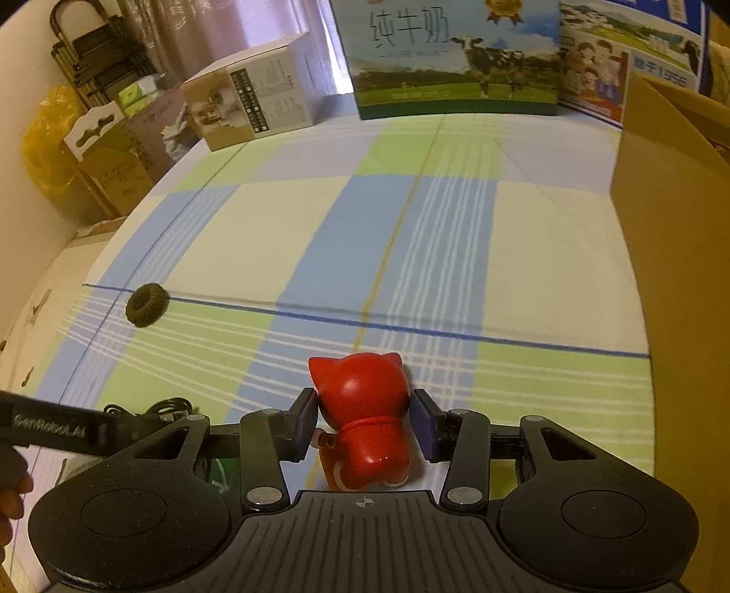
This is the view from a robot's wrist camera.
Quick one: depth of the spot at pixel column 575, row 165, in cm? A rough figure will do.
Approximately 28 centimeters.
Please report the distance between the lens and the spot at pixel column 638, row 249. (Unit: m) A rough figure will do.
Somewhere near 0.19 meters.
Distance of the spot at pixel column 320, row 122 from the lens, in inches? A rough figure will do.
It's about 17 inches away.
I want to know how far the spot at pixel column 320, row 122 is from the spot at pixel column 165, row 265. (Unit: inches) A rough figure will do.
It's about 12 inches.
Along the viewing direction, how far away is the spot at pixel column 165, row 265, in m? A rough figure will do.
Roughly 0.32 meters.
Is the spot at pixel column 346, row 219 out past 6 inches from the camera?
yes
